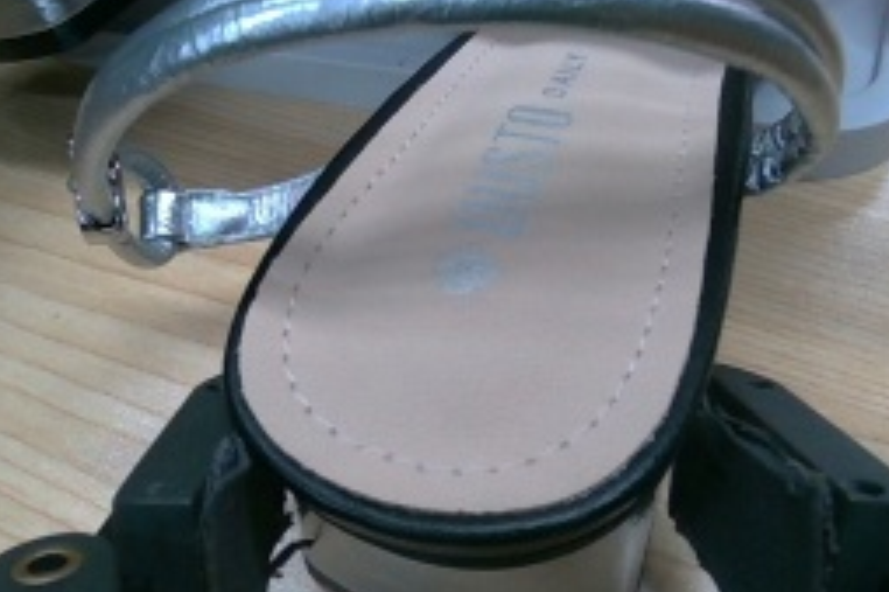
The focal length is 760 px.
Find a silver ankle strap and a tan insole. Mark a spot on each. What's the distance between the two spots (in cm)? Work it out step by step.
Silver ankle strap: pixel (719, 5), depth ≈ 6.0 cm
Tan insole: pixel (470, 324), depth ≈ 7.3 cm
Difference in the image plane ≈ 3.1 cm
Depth difference = 7.3 - 6.0 = 1.3 cm
Straight-line distance = √(difference in the image plane² + depth difference²) = √(3.1² + 1.3²) = 3.4 cm
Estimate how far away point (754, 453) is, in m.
0.074
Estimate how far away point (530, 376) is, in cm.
6.8
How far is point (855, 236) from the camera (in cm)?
14.6
